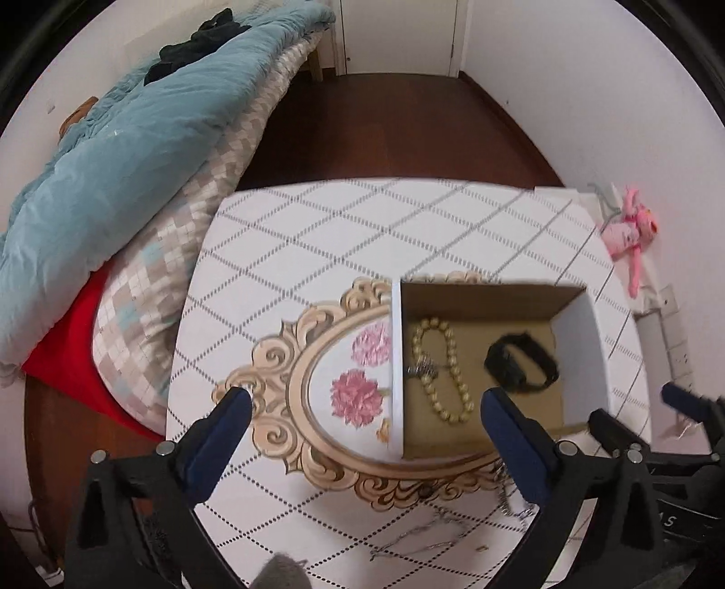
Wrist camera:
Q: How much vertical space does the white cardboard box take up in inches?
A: 2.8 inches
